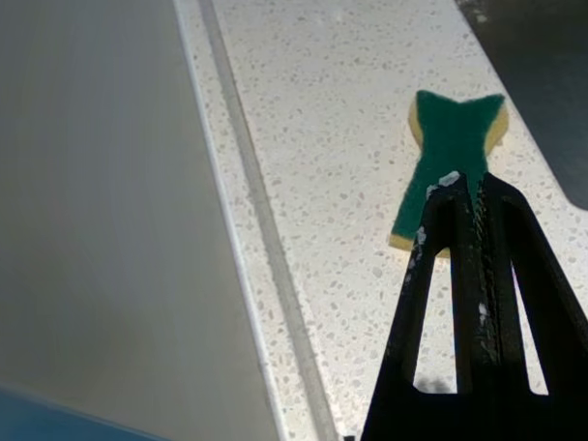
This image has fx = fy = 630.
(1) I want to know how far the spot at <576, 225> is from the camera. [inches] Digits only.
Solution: 12.3
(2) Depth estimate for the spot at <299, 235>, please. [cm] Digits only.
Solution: 35.1
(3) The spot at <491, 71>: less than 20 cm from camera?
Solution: No.
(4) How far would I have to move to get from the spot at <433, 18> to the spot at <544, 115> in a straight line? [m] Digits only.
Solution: 0.260
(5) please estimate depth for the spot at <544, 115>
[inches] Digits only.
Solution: 23.9
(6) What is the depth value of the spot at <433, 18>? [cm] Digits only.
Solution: 40.6
